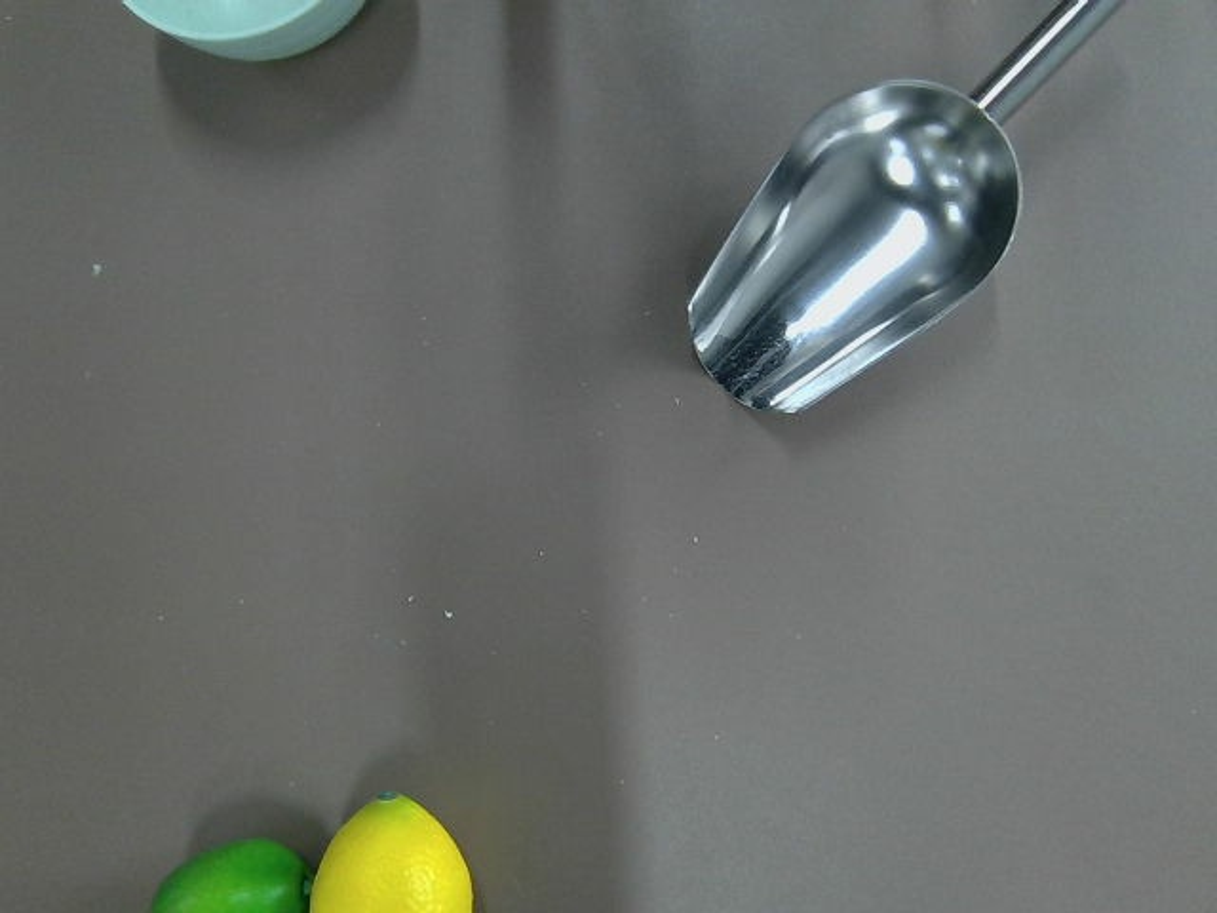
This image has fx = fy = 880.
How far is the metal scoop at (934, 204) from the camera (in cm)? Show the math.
True span: about 9.5 cm
Edges: (820, 113), (1002, 258)
Span in the image = sqrt((1002 - 820)^2 + (258 - 113)^2) = 233 px
Distance = focal length * true span / span in the image = 880 * 9.5 / 233 = 35.9 cm
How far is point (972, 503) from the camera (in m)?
0.382
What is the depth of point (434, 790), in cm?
39.9
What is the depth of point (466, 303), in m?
0.415
